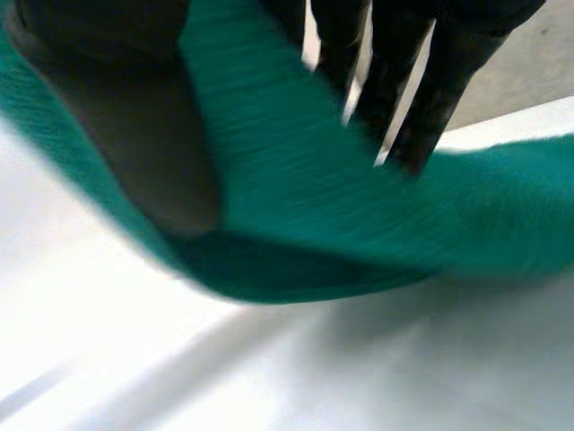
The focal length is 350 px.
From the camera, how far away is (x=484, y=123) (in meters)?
0.61

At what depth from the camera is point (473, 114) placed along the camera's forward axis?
63.4cm

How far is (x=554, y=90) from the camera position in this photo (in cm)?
52.1

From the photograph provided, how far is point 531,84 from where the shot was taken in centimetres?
54.1

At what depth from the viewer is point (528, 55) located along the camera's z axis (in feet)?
1.73
